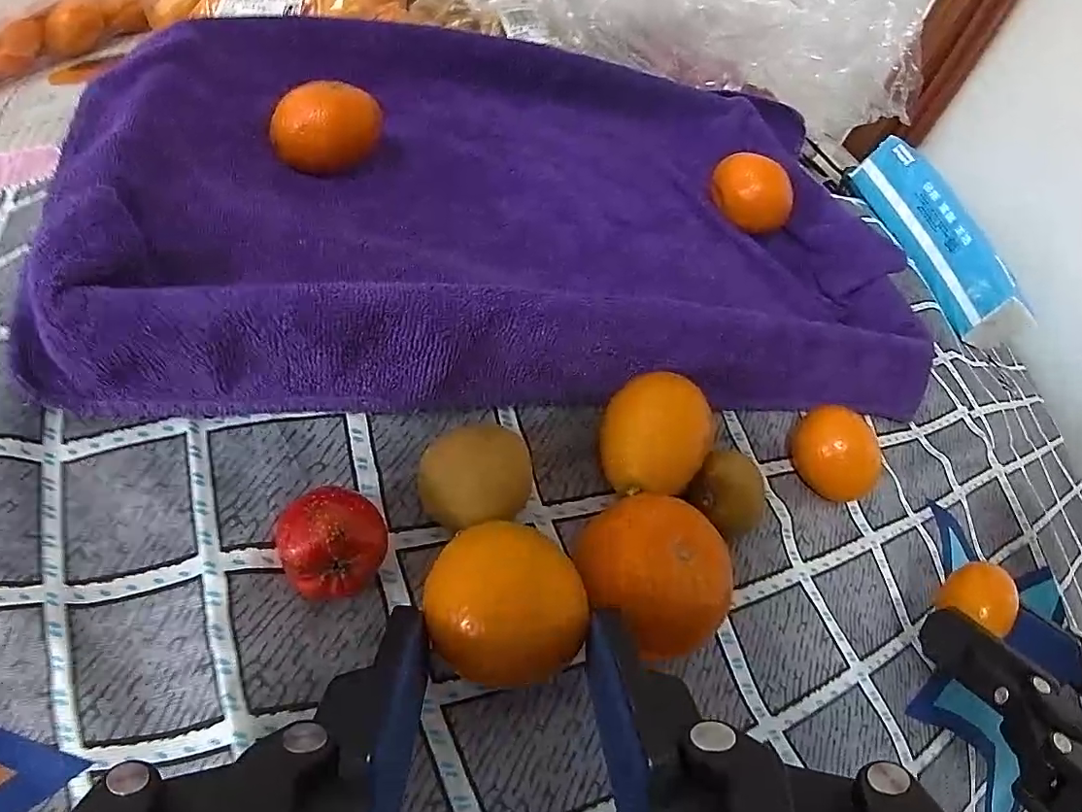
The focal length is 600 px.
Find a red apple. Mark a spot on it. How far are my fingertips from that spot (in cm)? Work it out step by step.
Where the fingertips would meet: pixel (501, 629), depth ~ 13.1 cm
Red apple: pixel (332, 542), depth ~ 11.7 cm
Forward = object depth - fingertip depth = 11.7 - 13.1 = -1.4 cm
Right of the fingertips ~ -3.4 cm
Down from the fingertips ~ -2.1 cm
Straight-line distance = sqrt(forward**2 + right**2 + down**2) = sqrt((-1.4)**2 + (-3.4)**2 + (-2.1)**2) = 4.2 cm
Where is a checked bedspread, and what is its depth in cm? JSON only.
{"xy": [128, 537], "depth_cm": 11.8}
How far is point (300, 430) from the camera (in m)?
0.14
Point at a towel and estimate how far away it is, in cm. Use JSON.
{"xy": [478, 255], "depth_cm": 19.5}
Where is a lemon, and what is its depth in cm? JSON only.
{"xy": [655, 432], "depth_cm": 15.1}
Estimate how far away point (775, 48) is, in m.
0.29
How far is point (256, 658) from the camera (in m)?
0.11
